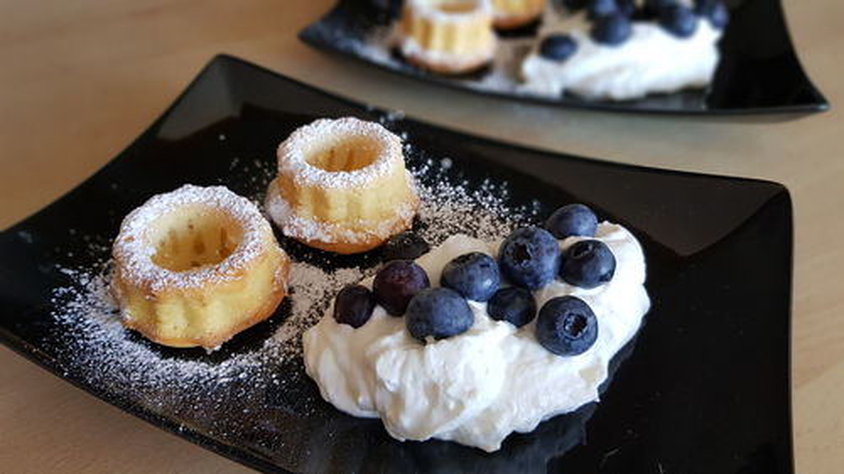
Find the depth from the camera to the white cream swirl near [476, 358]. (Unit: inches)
Around 13.0 in.
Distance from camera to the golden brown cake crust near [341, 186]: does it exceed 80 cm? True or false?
False.
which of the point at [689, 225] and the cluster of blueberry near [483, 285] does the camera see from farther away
The point at [689, 225].
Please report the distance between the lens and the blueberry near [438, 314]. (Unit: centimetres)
Around 33.4 cm.
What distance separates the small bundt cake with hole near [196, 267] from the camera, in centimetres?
Around 38.7 cm.
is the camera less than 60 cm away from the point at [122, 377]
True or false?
True.
